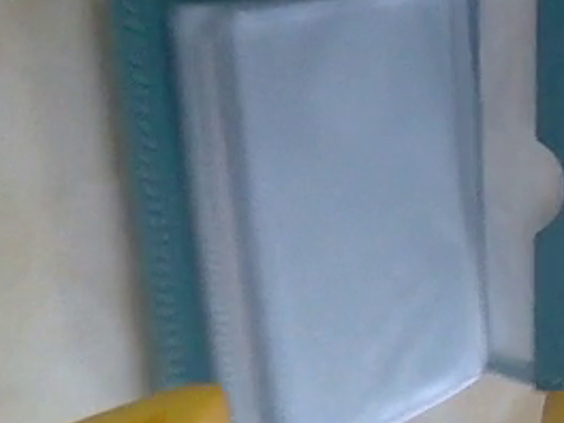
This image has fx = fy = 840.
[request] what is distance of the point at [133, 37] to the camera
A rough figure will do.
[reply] approximately 0.15 m
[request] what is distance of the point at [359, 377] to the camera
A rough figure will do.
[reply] approximately 0.17 m
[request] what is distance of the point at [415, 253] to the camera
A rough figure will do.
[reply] approximately 0.18 m
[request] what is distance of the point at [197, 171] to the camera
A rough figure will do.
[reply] approximately 0.15 m
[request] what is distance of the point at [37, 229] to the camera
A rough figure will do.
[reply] approximately 0.15 m
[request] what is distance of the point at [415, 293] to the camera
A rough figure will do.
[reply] approximately 0.18 m
